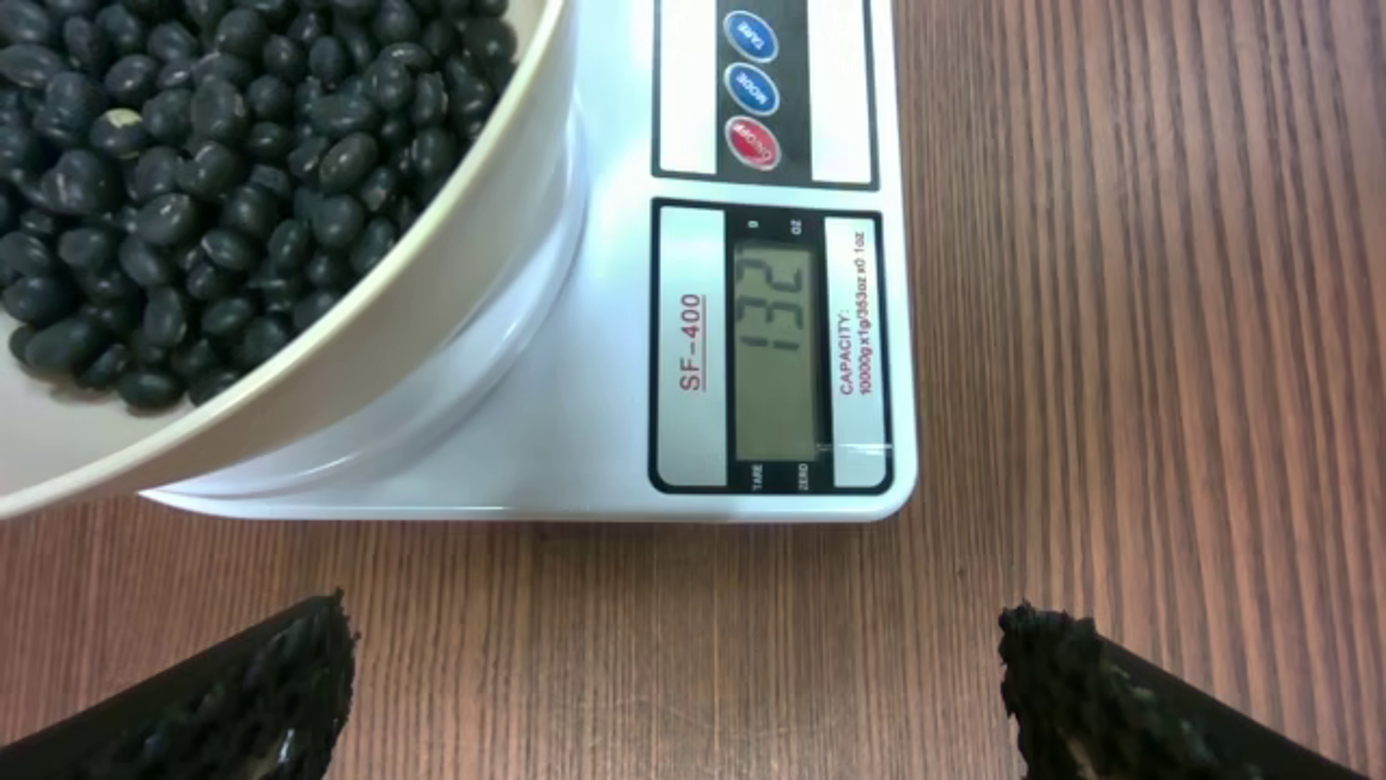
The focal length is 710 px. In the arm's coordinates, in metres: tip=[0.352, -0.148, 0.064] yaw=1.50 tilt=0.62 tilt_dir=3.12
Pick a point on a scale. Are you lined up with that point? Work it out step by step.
Scale: pixel (672, 382)
Spot straight below the gripper: (699, 581)
Gap right in the picture ≈ -0.006 m
Gap up in the picture ≈ 0.046 m
Picture right, in the arm's axes = (cos(yaw), sin(yaw)) = (cos(1.50), sin(1.50)) = (0.071, 0.997)
Picture up, in the arm's axes = (-sin(yaw), cos(yaw)) = (-0.997, 0.071)
Move = gap right × picture right + gap up × picture up = -0.006 × (0.071, 0.997) + 0.046 × (-0.997, 0.071) = (-0.046, -0.003) m
Goal = tip + move = (0.352, -0.148) + (-0.046, -0.003) = (0.306, -0.151) m
Distance to move = √((-0.046)² + (-0.003)²) = 0.046 m
Lined up (within 0.02 m)? 0.046 ≥ 0.02, so no
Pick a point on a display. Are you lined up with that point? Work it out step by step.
Display: pixel (772, 267)
Spot straight below the gripper: (699, 581)
Gap right in the picture ≈ 0.016 m
Gap up in the picture ≈ 0.073 m
Picture right, in the arm's axes = (cos(yaw), sin(yaw)) = (cos(1.50), sin(1.50)) = (0.071, 0.997)
Picture up, in the arm's axes = (-sin(yaw), cos(yaw)) = (-0.997, 0.071)
Move = gap right × picture right + gap up × picture up = 0.016 × (0.071, 0.997) + 0.073 × (-0.997, 0.071) = (-0.072, 0.021) m
Goal = tip + move = (0.352, -0.148) + (-0.072, 0.021) = (0.280, -0.127) m
Distance to move = √((-0.072)² + 0.021²) = 0.075 m
Lined up (within 0.02 m)? 0.075 ≥ 0.02, so no
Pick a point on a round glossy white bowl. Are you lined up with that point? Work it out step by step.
Round glossy white bowl: pixel (146, 453)
Spot straight below the gripper: (699, 581)
Gap right in the picture ≈ -0.055 m
Gap up in the picture ≈ 0.023 m
Picture right, in the arm's axes = (cos(yaw), sin(yaw)) = (cos(1.50), sin(1.50)) = (0.071, 0.997)
Picture up, in the arm's axes = (-sin(yaw), cos(yaw)) = (-0.997, 0.071)
Move = gap right × picture right + gap up × picture up = -0.055 × (0.071, 0.997) + 0.023 × (-0.997, 0.071) = (-0.027, -0.053) m
Goal = tip + move = (0.352, -0.148) + (-0.027, -0.053) = (0.325, -0.201) m
Distance to move = √((-0.027)² + (-0.053)²) = 0.059 m
Lined up (within 0.02 m)? 0.059 ≥ 0.02, so no
